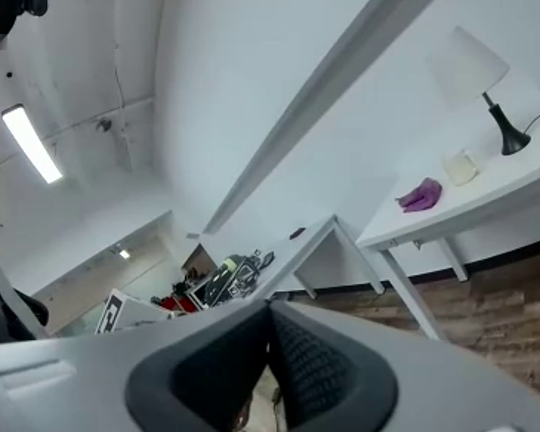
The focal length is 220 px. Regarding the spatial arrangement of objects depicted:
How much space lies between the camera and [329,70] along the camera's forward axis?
1.049m

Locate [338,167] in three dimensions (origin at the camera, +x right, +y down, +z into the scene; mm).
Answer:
(437, -303, 1366)

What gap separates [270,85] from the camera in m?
1.194

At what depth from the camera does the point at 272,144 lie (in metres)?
1.649

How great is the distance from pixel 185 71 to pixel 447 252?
7.806 feet

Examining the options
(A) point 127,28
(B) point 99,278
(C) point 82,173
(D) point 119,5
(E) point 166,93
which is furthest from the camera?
(B) point 99,278

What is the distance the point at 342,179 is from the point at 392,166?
34.9 cm

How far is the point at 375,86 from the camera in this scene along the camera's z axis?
94.2 cm

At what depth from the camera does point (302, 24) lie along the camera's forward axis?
2.809ft

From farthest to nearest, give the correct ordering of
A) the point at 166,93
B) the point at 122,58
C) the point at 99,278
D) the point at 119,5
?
the point at 99,278 > the point at 166,93 > the point at 122,58 > the point at 119,5

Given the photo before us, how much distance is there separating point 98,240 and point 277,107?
3251 mm

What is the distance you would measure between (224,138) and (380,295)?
178.2cm

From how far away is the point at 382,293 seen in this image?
158.2 cm

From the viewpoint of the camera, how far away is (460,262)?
3.419ft

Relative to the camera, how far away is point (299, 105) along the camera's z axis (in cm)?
129.7

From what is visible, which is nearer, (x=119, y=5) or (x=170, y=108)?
(x=119, y=5)

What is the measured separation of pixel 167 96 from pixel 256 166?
1.350m

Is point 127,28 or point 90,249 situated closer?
point 127,28

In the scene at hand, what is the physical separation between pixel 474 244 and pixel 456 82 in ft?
3.201

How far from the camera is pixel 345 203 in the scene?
1472 mm

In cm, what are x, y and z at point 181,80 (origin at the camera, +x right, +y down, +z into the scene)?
(-85.0, -126.9, 180.0)

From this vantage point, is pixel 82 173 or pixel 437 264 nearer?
pixel 437 264

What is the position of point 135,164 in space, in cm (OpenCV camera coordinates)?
(-228.0, -82.5, 336.0)
